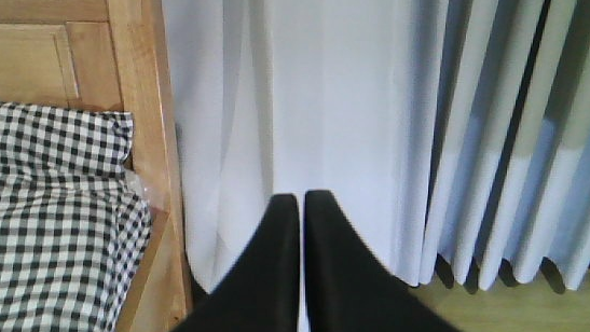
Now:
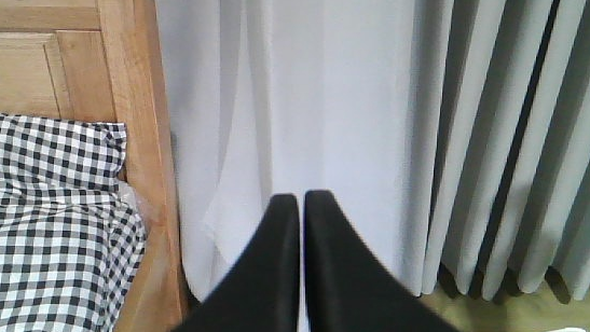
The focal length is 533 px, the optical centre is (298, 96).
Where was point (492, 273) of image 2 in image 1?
[488, 263]
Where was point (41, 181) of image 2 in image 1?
[51, 168]
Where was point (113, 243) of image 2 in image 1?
[121, 227]
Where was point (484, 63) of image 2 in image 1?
[480, 57]
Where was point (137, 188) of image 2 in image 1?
[143, 175]
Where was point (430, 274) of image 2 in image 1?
[428, 264]
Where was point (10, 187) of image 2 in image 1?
[21, 173]
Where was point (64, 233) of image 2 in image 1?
[73, 216]
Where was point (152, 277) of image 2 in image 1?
[157, 262]
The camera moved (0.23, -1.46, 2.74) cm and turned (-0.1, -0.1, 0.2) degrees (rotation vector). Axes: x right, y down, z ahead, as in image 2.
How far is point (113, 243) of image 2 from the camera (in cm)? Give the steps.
Match in image 1: (121, 227)
Lens distortion: small
With the camera's turn undone = (121, 227) rotated by (0.1, 0.1, -0.2) degrees = (123, 227)
Parallax in y = 227 - 243 = -16 px
Pixels from centre = 227 - 96 = 131 px
Depth = (focal length * move down - pixels from centre * move ahead) / parallax = (533 * (-1.46) - 131 * 2.74) / (-16) = (-778.18 - 358.94) / (-16) = -1137.12 / (-16) = 71.1 cm
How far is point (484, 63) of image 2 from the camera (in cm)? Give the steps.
Match in image 1: (480, 57)
Lens distortion: small
With the camera's turn undone = (480, 57) rotated by (0.1, 0.1, -0.2) degrees = (481, 55)
Parallax in y = 55 - 63 = -8 px, too small to triangulate
Depth by eye ≈ 97.9 cm
